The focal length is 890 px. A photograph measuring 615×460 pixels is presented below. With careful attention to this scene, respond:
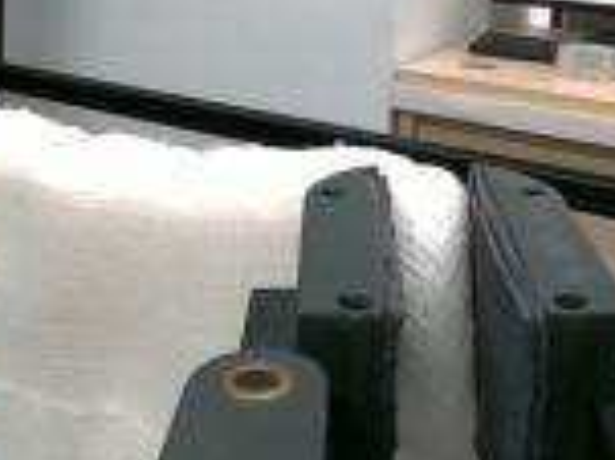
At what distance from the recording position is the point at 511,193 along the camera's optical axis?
0.322ft

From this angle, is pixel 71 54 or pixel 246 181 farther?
pixel 71 54

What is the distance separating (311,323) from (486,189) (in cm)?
3.6

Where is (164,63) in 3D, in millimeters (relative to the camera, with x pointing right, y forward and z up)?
(-253, 1584, 300)

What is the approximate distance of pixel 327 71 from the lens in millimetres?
1426

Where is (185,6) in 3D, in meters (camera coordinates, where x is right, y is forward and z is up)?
(-0.210, 1.527, 0.389)

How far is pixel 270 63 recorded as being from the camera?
4.830ft

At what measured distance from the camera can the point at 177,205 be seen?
118 millimetres

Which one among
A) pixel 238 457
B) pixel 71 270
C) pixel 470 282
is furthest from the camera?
pixel 71 270

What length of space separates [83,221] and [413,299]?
0.053 m

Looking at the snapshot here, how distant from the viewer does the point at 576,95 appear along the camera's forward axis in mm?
1273

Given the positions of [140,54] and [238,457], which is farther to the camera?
[140,54]

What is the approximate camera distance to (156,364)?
122mm

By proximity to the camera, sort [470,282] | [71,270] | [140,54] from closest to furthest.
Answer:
[470,282]
[71,270]
[140,54]

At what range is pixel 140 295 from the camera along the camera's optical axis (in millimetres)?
122

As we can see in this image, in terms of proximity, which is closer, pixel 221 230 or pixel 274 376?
pixel 274 376

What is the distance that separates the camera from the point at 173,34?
5.106 feet

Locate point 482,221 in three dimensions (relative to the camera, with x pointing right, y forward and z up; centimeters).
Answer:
(1.9, 9.5, 0.1)

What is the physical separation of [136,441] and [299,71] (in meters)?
1.357

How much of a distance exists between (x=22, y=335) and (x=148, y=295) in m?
0.027

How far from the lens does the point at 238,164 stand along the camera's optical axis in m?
0.120

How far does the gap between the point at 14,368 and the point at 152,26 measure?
1504 mm
